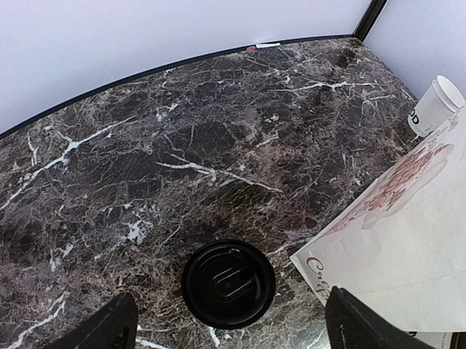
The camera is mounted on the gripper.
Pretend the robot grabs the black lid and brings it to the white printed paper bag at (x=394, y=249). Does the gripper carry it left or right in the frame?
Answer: right
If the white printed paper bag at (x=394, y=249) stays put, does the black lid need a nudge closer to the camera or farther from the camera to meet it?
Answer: closer
